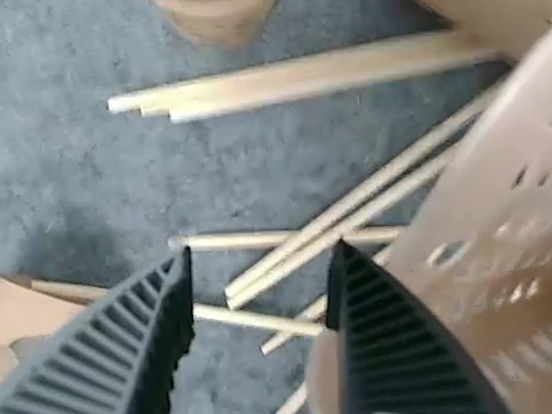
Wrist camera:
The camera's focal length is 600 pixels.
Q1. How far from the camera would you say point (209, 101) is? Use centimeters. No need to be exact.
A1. 28

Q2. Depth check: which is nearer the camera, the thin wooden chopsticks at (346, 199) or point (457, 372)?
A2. point (457, 372)

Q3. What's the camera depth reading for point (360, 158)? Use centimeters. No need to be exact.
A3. 29

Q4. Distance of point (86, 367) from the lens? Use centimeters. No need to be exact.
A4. 9

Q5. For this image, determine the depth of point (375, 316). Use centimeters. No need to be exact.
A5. 10

